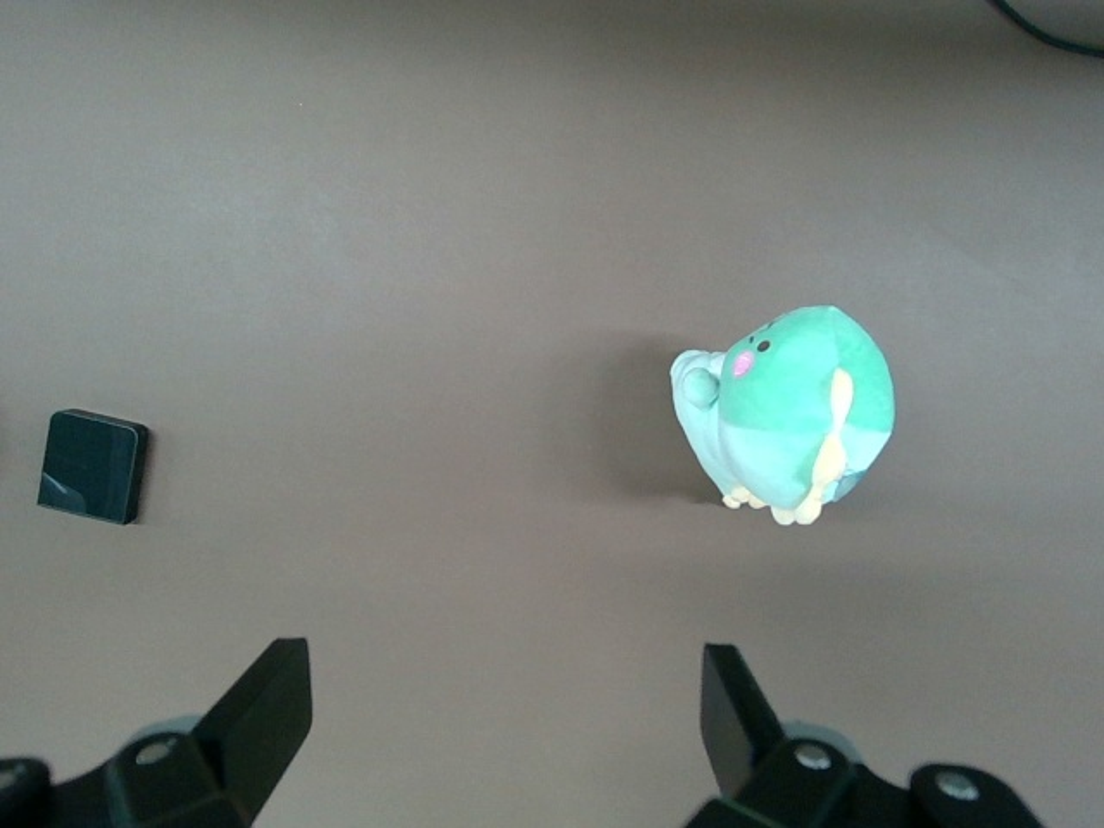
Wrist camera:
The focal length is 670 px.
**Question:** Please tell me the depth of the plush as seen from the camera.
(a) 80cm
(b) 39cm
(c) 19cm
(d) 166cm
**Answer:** b

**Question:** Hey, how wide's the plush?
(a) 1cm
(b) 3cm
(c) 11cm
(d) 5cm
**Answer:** c

